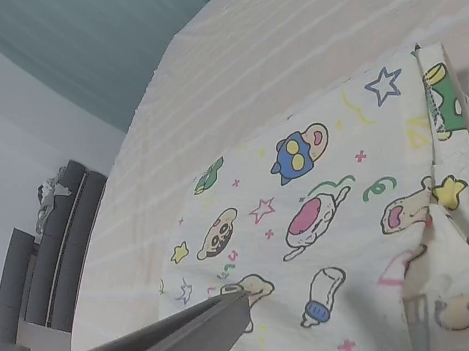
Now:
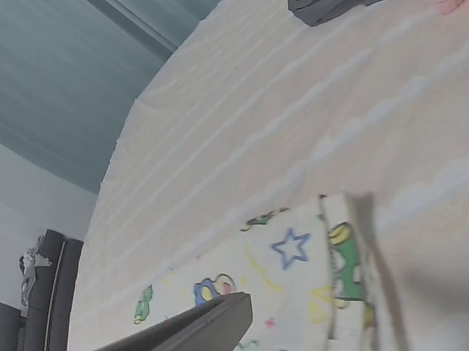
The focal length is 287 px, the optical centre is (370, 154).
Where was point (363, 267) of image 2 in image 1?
[463, 104]
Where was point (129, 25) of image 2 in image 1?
out of view
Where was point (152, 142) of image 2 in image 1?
[204, 62]
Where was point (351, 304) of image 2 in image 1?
[454, 134]
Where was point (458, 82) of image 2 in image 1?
out of view
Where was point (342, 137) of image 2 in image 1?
[434, 29]
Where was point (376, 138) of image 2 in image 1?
[467, 29]
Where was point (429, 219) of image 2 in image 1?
out of view
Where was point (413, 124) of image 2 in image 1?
out of view
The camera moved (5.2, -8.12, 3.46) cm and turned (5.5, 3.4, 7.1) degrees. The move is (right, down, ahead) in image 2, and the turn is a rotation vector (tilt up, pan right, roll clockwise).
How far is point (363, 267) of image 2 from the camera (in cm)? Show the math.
Match in image 1: (463, 104)
Lens distortion: small
With the camera's turn undone = (463, 104) rotated by (-5.5, -3.4, -7.1) degrees = (438, 123)
Shift in y = 123 − 267 = -144 px
Pixels from centre = 123 − 154 = -31 px
Depth = (focal length × move down − pixels from centre × move ahead) ÷ shift = (287 × (-8.12) − (-31) × 3.46) ÷ (-144) = (-2330.44 − (-107.26)) ÷ (-144) = -2223.18 ÷ (-144) = 15.4 cm
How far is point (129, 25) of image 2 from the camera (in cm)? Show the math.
Match in image 1: out of view, so can't triangulate
Depth by eye ≈ 112.9 cm
